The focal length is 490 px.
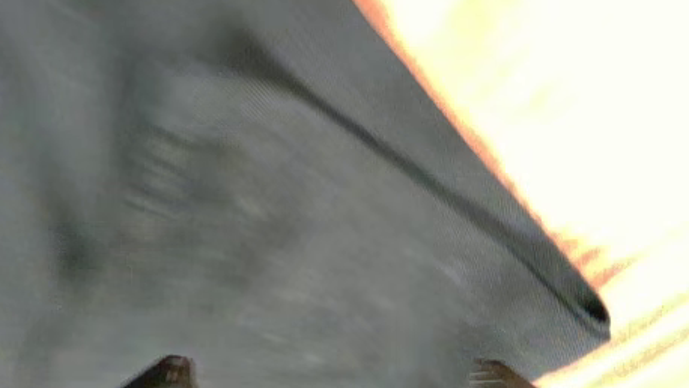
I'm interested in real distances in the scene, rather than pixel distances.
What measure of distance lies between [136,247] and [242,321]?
4.6 cm

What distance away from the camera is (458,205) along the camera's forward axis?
151mm

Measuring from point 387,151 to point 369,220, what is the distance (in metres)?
0.02

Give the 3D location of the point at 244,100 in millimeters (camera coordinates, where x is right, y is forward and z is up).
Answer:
(-30, 145, 28)

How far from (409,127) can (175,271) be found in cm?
9.6

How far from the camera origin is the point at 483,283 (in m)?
0.16

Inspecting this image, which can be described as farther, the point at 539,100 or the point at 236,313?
the point at 236,313

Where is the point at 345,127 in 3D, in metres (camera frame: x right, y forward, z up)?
(0.000, 0.145, 0.020)

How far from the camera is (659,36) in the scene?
0.13 metres

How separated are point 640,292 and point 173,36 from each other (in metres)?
0.16

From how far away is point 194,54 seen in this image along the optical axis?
0.463 ft

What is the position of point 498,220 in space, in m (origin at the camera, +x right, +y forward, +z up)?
(0.048, 0.152, -0.008)

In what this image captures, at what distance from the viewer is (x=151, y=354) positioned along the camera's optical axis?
0.616 ft

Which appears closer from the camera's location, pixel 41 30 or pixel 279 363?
pixel 41 30

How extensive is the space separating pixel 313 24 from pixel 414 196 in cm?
5.8

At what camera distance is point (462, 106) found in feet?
0.46

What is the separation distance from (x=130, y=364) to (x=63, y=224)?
2.49 inches

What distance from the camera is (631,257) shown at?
152 mm

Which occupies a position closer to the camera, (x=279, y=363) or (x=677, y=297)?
(x=677, y=297)

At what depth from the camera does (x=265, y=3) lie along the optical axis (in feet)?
0.44

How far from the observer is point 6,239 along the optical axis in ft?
0.57
